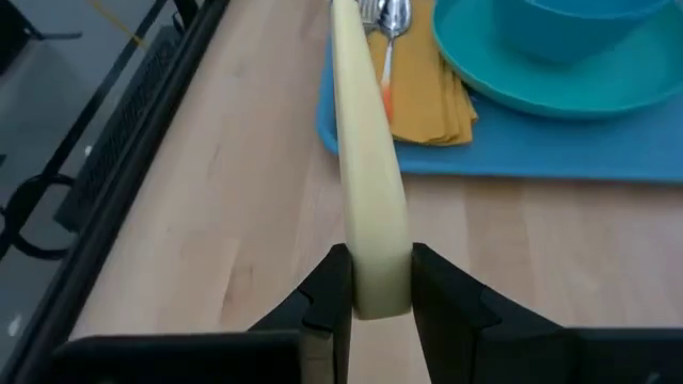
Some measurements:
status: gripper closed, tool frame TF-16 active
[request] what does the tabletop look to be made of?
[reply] light wood
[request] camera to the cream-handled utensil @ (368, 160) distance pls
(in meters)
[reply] 0.111
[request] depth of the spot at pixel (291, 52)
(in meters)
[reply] 0.417
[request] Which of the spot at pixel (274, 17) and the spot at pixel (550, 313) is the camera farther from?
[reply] spot at pixel (274, 17)
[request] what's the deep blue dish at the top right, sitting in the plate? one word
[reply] bowl
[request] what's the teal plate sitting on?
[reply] a blue tray
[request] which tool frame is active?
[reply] The active tool frame is TF-16.
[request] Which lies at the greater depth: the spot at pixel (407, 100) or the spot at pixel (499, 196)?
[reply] spot at pixel (407, 100)
